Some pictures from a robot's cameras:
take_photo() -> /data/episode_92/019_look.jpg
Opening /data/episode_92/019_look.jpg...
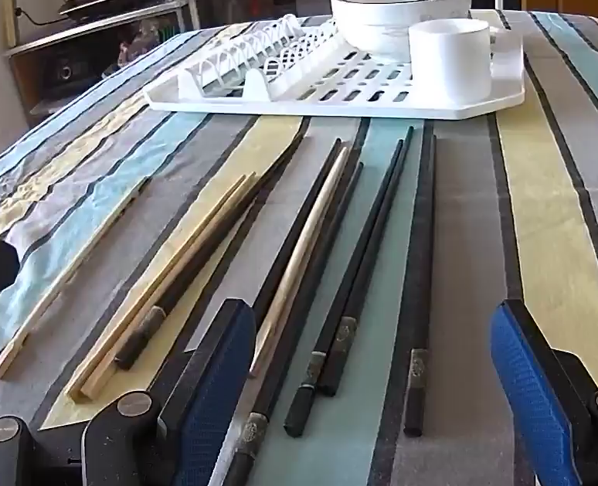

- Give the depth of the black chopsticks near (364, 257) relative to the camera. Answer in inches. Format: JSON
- {"value_in": 9.8}
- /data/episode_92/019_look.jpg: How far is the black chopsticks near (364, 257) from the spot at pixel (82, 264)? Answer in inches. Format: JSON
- {"value_in": 7.0}
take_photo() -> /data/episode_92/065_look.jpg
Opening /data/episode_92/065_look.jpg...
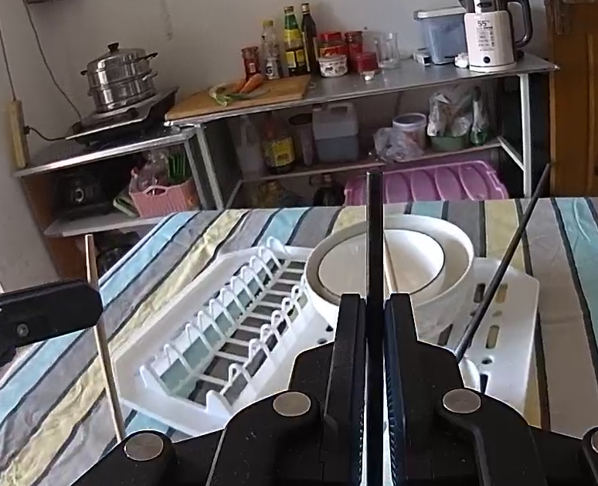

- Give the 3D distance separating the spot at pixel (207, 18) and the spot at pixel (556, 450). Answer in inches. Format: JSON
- {"value_in": 73.2}
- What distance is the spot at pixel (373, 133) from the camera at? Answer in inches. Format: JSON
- {"value_in": 68.6}
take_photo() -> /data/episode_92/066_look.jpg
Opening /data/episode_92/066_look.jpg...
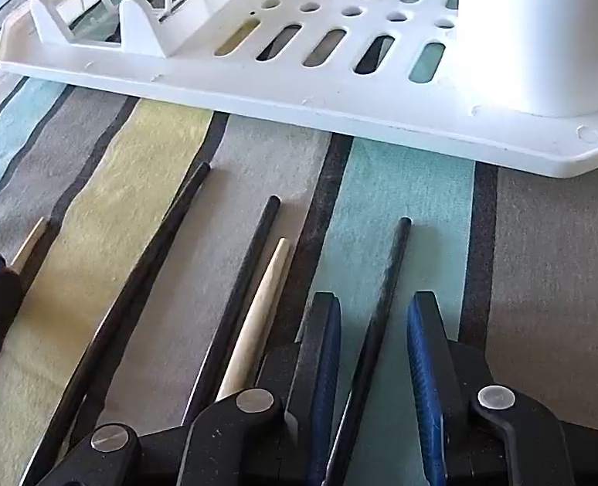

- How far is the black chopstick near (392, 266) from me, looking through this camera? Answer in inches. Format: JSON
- {"value_in": 5.5}
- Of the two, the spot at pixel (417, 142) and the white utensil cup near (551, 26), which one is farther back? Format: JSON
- {"value": "spot at pixel (417, 142)"}
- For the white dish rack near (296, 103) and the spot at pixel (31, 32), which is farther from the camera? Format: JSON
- {"value": "spot at pixel (31, 32)"}
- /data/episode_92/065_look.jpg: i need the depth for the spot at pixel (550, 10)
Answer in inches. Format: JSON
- {"value_in": 46.7}
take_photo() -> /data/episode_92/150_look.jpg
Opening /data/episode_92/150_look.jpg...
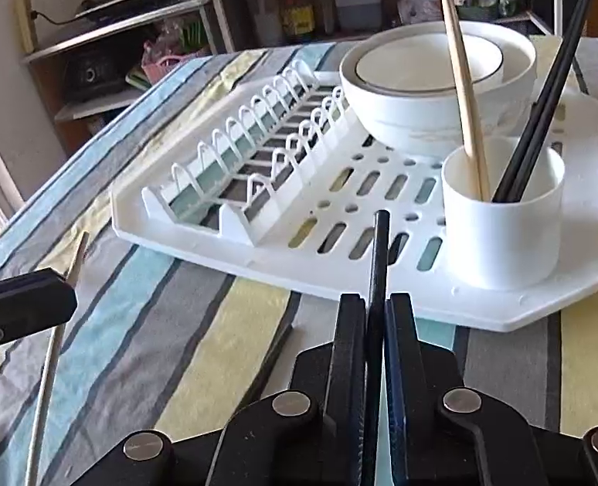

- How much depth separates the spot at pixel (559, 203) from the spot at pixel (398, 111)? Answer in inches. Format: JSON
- {"value_in": 3.4}
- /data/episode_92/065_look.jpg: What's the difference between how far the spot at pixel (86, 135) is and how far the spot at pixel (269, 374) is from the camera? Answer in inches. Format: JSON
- {"value_in": 40.4}
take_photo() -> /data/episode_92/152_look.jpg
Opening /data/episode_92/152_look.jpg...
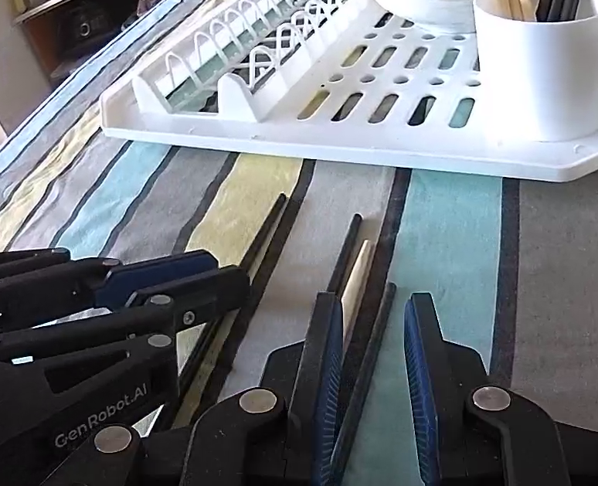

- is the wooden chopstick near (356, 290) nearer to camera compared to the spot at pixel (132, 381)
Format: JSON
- {"value": false}
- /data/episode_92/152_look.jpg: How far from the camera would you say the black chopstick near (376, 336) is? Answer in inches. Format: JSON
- {"value_in": 6.8}
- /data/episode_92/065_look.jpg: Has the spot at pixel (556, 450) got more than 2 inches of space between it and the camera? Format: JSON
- {"value": true}
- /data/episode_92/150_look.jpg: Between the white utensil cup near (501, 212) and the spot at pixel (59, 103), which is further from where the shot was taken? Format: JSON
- {"value": "spot at pixel (59, 103)"}
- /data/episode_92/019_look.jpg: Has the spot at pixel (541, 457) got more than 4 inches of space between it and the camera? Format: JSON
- {"value": false}
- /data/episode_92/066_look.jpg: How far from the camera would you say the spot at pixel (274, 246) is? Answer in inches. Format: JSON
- {"value_in": 5.9}
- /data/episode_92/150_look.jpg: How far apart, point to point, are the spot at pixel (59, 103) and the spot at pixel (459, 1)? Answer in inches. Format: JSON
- {"value_in": 58.7}
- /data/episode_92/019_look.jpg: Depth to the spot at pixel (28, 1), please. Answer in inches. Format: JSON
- {"value_in": 58.2}
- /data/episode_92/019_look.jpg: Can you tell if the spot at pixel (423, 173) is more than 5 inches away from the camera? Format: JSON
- {"value": true}
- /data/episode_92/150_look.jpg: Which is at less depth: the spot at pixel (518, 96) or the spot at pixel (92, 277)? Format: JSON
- {"value": "spot at pixel (518, 96)"}
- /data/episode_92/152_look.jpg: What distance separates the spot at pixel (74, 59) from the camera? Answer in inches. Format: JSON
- {"value_in": 58.5}
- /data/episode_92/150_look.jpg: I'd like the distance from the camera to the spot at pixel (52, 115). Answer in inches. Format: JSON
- {"value_in": 60.8}
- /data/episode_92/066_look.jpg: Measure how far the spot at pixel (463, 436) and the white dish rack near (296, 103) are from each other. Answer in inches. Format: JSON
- {"value_in": 5.0}
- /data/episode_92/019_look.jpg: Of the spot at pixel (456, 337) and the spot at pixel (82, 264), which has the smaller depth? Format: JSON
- {"value": "spot at pixel (456, 337)"}
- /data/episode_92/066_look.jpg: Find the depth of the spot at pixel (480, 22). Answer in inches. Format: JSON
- {"value_in": 5.4}
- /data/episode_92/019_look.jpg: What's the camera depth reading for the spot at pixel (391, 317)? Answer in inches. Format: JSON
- {"value_in": 8.5}
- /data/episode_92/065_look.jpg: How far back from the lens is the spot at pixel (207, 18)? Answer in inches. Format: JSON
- {"value_in": 65.1}
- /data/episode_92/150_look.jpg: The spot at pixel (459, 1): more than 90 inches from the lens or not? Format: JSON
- {"value": false}
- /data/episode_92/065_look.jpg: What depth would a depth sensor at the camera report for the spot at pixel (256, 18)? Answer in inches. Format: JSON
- {"value_in": 64.4}
